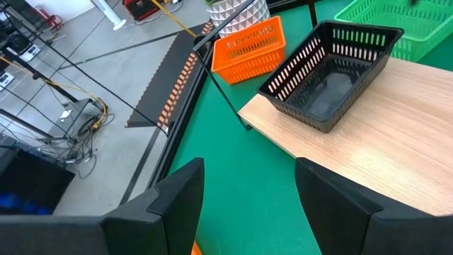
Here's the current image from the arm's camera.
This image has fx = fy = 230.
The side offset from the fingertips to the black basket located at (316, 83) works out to 5 inches to the right.
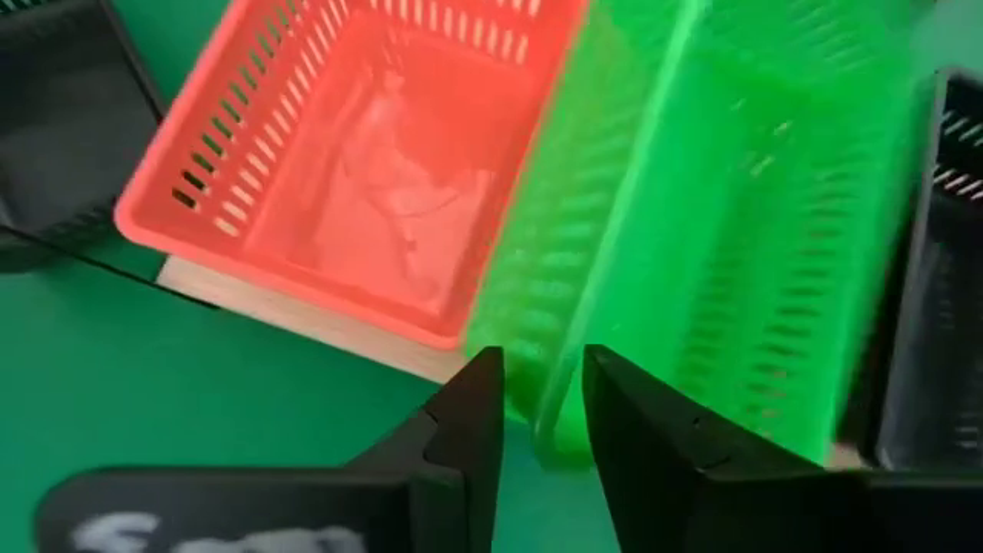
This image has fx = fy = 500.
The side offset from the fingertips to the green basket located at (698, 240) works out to 3 inches to the right.
